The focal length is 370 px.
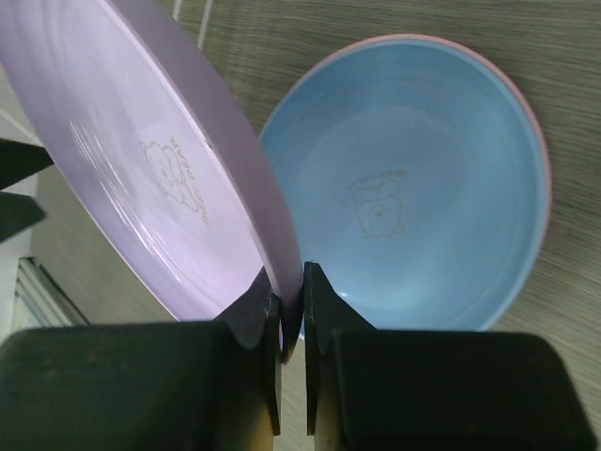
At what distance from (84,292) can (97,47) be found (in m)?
0.487

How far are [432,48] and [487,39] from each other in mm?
39

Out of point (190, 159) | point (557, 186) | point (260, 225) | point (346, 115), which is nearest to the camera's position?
point (260, 225)

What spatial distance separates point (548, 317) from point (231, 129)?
0.674ft

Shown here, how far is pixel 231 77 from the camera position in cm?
33.9

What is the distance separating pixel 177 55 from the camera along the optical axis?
0.273 ft

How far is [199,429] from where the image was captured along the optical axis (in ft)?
0.119

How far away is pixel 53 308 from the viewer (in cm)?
60.3

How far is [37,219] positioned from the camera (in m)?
0.189

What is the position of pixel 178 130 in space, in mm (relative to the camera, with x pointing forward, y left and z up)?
(143, 48, 37)

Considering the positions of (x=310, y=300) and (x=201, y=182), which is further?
(x=201, y=182)

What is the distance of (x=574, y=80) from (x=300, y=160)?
168mm

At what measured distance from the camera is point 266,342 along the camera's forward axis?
0.249ft

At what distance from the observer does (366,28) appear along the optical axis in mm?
258

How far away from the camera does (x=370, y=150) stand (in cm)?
24.8

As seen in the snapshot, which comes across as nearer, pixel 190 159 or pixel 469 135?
pixel 190 159

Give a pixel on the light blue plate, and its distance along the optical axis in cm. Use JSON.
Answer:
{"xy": [404, 188], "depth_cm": 23.6}

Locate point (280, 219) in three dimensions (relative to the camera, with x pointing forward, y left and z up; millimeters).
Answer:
(101, 6, 2)

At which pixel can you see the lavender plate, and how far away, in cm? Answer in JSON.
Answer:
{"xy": [142, 160], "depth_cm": 18.7}
